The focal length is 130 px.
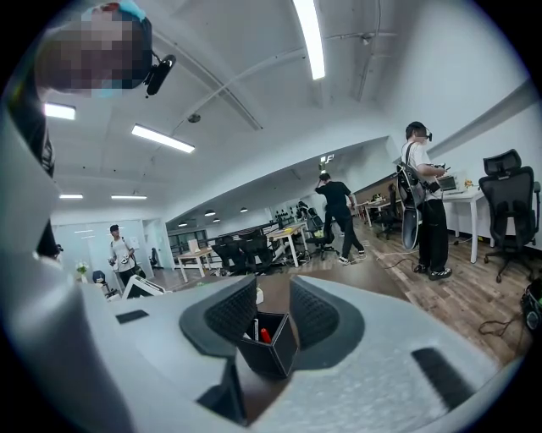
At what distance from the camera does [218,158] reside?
3.36 meters

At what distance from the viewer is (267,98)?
82.94 inches

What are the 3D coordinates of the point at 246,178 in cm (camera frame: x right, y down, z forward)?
(-65.5, -79.9, 308.5)

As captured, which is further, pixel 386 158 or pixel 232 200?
pixel 232 200

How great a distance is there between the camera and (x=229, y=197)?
15.548 ft

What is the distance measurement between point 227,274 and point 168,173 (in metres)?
3.98

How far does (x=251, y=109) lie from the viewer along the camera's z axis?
2.31m

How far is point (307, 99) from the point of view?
2239mm

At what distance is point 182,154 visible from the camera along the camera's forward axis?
3.05 meters

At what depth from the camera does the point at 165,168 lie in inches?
131.18

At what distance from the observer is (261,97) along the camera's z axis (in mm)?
2060

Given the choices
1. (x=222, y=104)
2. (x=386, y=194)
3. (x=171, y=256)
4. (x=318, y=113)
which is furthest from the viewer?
(x=171, y=256)

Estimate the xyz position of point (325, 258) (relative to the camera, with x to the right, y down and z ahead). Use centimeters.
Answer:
(110.0, 100.1, 246.8)

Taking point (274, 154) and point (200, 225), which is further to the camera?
point (200, 225)

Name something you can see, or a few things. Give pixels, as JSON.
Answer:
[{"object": "red pen", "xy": [264, 336]}]

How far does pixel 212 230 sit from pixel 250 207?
1821 mm

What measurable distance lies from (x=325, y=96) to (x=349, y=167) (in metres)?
3.23

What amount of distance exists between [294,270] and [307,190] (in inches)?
125.41
